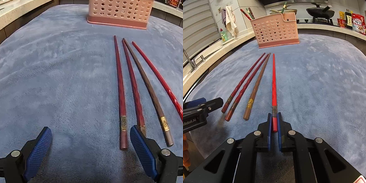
Could you work out the distance between point [75, 133] and point [153, 86]?
[A] 136 millimetres
[B] 256 millimetres
[C] 481 millimetres
[D] 904 millimetres
Answer: [A] 136 millimetres
Measure the straight-line distance from point [173, 136] to point [3, 74].
[A] 387 millimetres
[B] 548 millimetres
[C] 273 millimetres
[D] 193 millimetres
Answer: [C] 273 millimetres
Who is nearer to the camera, point [173, 136] or point [3, 74]?
[A] point [173, 136]
[B] point [3, 74]
Answer: [A] point [173, 136]
Point [150, 59] is how far from point [42, 130]?
[A] 225 millimetres
[B] 107 millimetres
Answer: [A] 225 millimetres
